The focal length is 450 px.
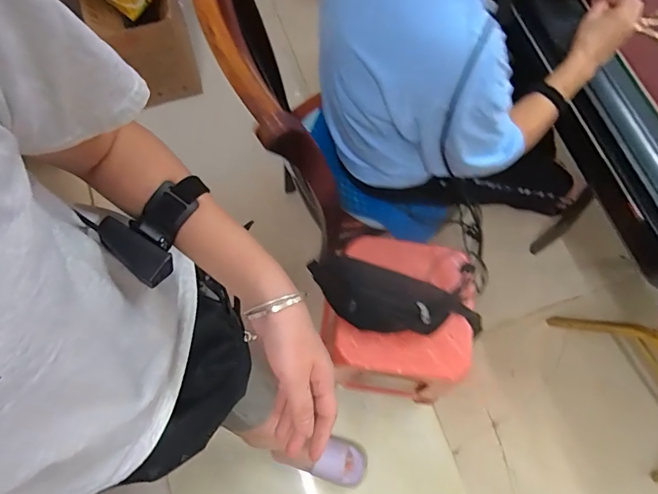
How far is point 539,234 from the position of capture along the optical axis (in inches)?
59.18

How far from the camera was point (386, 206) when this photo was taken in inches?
40.15

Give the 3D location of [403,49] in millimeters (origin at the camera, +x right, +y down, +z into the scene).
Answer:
(101, -265, 600)

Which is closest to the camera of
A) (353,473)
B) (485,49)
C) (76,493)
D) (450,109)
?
(76,493)

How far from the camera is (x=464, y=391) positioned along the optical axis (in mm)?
1354

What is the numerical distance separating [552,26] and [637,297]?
0.98m

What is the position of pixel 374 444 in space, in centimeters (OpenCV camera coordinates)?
(13.9, 60.0, 135.7)

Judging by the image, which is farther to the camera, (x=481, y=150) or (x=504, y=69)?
(x=481, y=150)

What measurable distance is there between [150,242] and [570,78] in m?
0.76

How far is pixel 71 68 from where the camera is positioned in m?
0.25

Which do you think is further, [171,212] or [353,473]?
[353,473]

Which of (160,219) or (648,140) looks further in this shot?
(648,140)

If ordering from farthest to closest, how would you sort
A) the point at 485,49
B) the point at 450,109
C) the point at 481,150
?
the point at 481,150
the point at 450,109
the point at 485,49

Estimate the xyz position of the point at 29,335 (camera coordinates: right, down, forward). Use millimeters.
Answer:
(-166, 49, 247)

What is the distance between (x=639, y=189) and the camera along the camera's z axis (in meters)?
0.78

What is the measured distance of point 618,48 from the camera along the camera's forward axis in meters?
0.80

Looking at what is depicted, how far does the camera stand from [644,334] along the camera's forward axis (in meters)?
1.06

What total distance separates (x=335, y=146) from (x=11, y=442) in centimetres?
77.3

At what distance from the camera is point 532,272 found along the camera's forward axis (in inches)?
58.10

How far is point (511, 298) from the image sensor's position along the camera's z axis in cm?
146.1

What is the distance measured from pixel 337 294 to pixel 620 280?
43.57 inches

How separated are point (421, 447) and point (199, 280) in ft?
3.49

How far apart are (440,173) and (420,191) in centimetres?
26.8
